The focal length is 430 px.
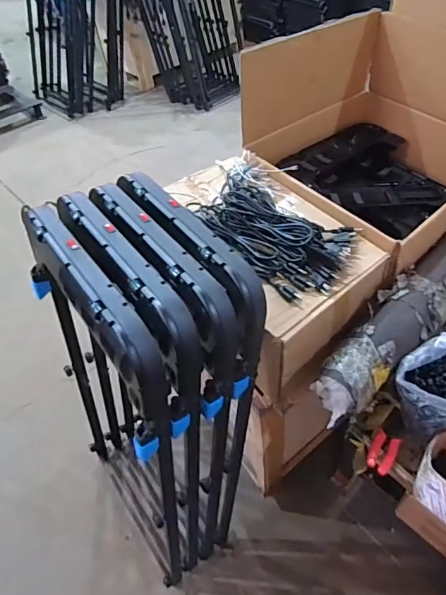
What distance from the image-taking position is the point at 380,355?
0.824 metres

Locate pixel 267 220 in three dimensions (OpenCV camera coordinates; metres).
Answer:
(0.101, -0.179, 0.967)

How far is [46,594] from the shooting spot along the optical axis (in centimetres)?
147.9

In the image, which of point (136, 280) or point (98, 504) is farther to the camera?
point (98, 504)

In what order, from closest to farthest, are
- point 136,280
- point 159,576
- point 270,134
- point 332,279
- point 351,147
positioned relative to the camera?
point 136,280, point 332,279, point 270,134, point 351,147, point 159,576

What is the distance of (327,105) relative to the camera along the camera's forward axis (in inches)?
48.71

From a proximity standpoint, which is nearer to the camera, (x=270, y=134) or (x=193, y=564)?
(x=270, y=134)

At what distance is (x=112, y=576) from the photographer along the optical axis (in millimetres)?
1461

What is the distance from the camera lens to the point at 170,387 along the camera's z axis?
766mm

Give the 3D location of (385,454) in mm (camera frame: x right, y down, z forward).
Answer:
(332, 311, 901)

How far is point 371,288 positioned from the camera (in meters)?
0.938

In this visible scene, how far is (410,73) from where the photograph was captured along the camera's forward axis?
3.972ft

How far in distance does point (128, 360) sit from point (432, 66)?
1.186 metres

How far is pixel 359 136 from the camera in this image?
1.300 metres

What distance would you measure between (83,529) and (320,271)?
3.902 feet

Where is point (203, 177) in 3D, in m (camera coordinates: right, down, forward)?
(-0.051, -0.324, 1.139)

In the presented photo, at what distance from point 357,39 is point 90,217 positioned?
37.64 inches

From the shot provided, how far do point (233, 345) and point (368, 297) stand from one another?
1.129 ft

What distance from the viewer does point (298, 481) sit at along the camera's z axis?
58.51 inches

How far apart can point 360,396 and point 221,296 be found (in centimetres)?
33.2

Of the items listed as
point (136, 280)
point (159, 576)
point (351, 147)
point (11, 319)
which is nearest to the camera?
point (136, 280)

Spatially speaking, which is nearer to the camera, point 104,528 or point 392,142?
point 392,142

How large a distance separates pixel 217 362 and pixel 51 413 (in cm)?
110.8
